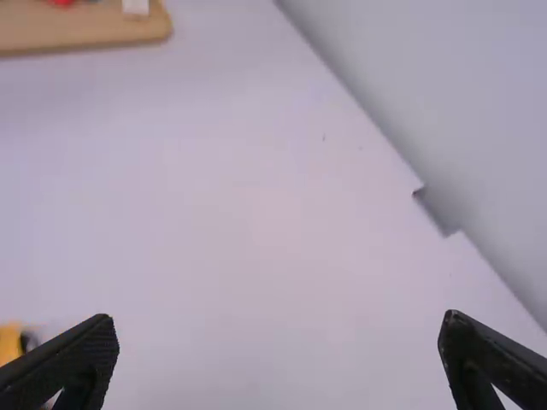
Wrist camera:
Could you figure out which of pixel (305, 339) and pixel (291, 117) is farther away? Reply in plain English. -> Of pixel (305, 339) and pixel (291, 117), the one farther from the camera is pixel (291, 117).
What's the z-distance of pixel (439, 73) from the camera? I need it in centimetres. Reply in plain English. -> The camera is separated from pixel (439, 73) by 38.5 cm.
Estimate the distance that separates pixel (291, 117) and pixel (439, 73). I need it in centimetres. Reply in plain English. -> Measured point to point, pixel (291, 117) and pixel (439, 73) are 17.9 cm apart.
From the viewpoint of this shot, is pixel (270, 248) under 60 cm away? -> Yes.
